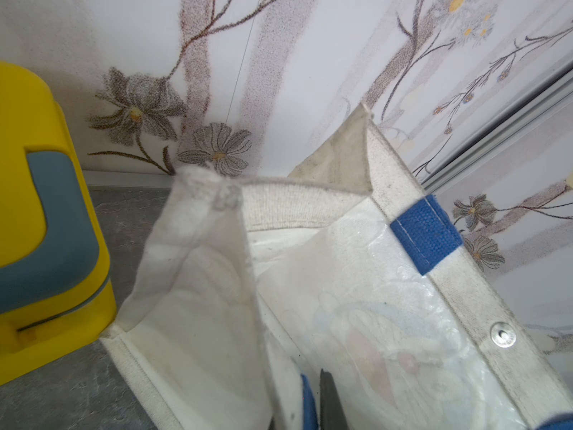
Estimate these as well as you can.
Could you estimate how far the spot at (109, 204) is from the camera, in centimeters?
29.1
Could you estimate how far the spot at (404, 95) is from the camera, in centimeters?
38.8
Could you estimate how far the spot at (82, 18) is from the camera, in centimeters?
21.4
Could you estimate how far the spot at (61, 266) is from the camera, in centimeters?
14.1
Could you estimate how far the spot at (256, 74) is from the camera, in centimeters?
29.9
